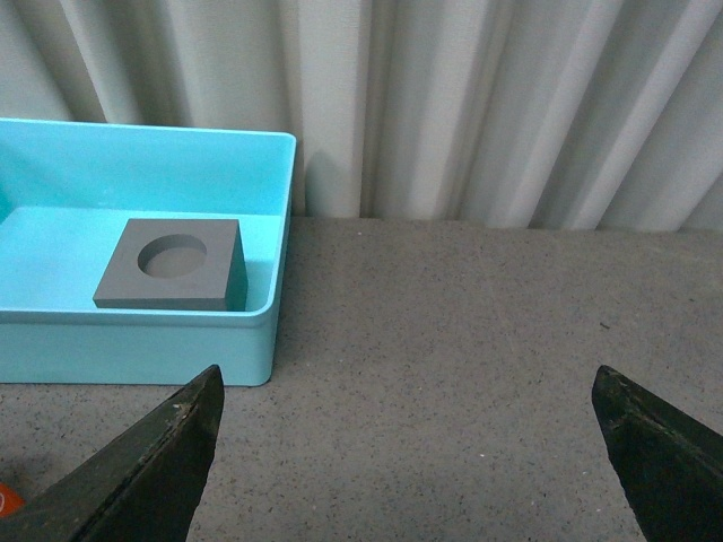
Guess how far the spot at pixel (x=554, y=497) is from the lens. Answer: 12.4 inches
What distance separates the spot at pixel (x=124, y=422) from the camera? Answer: 12.9 inches
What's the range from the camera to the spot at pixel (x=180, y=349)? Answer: 12.2 inches
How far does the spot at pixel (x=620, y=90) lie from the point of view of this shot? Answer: 18.5 inches
